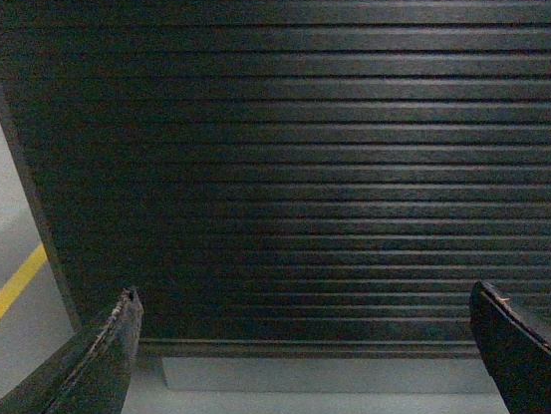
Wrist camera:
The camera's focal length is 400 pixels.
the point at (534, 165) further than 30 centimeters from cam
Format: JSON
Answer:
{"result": true}
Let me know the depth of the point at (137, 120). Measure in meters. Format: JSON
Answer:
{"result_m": 0.405}
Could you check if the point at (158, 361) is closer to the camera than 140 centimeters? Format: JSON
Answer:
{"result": true}
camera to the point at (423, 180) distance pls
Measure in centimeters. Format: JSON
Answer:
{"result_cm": 43.5}
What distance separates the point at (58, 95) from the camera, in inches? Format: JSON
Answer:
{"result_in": 15.4}
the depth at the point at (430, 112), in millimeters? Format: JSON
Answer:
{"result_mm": 400}
